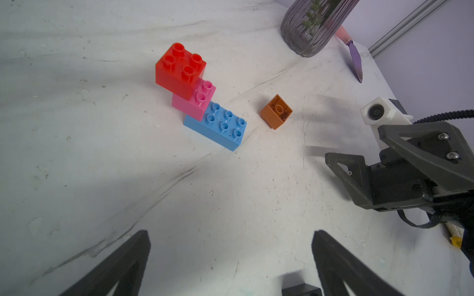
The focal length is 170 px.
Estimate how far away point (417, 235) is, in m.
0.29
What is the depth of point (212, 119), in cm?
17.5
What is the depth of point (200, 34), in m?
0.25
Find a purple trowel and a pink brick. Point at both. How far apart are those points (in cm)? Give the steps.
Purple trowel: pixel (354, 51), depth ≈ 43.7 cm
Pink brick: pixel (193, 107), depth ≈ 15.4 cm
Offset across the image ≈ 40.8 cm
Depth offset = 43.7 - 15.4 = 28.3 cm
Straight-line distance = √(offset across the image² + depth offset²) = √(40.8² + 28.3²) = 49.7 cm
